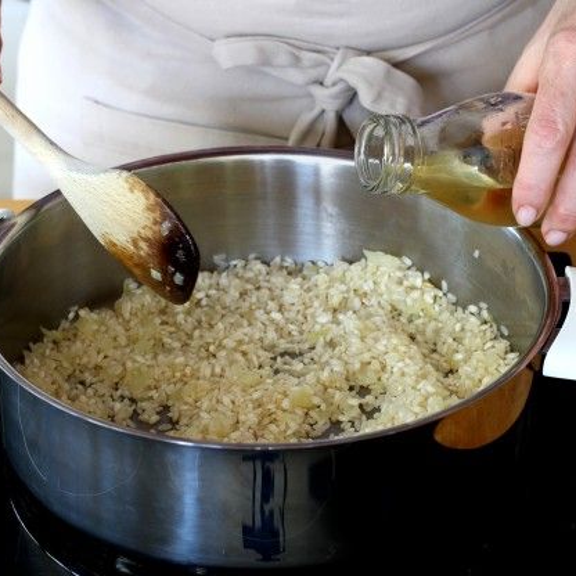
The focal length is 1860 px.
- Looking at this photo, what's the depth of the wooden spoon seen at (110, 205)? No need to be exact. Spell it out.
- Eighty-four centimetres
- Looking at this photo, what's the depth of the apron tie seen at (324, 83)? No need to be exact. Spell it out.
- Ninety-six centimetres
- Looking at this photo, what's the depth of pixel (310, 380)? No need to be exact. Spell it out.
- Eighty-eight centimetres
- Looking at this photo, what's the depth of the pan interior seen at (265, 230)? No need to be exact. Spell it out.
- Ninety-seven centimetres
